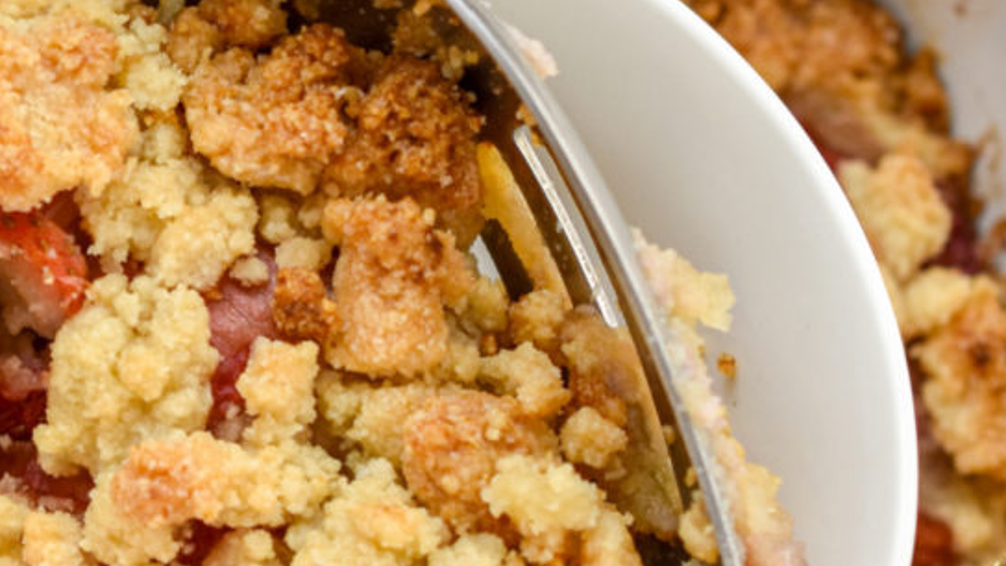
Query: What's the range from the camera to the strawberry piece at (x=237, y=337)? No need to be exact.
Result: It's about 30 centimeters away.
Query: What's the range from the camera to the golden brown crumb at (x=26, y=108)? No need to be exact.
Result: It's about 29 centimeters away.
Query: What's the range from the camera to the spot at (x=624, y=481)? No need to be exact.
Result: It's about 31 centimeters away.
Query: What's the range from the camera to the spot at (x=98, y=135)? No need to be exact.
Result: It's about 30 centimeters away.
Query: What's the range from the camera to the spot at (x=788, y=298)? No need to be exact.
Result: It's about 32 centimeters away.
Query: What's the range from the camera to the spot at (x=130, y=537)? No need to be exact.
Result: It's about 29 centimeters away.
